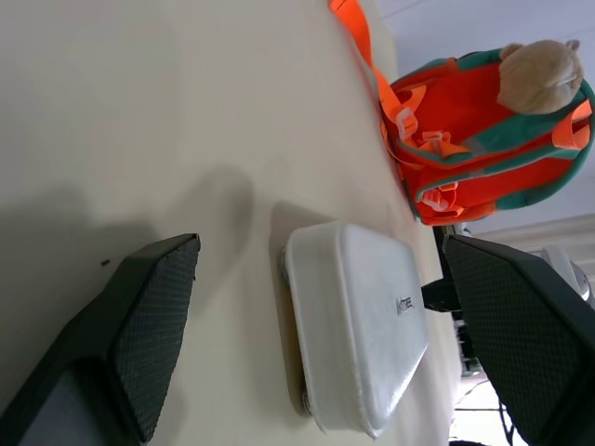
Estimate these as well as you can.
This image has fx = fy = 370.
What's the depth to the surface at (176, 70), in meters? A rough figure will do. 0.12 m
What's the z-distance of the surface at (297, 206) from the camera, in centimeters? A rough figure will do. 17 cm
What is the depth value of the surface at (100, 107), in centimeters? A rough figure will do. 9 cm
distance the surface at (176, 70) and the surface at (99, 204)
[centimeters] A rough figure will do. 5 cm
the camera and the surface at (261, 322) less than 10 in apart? Yes
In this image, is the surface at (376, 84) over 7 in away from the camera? Yes
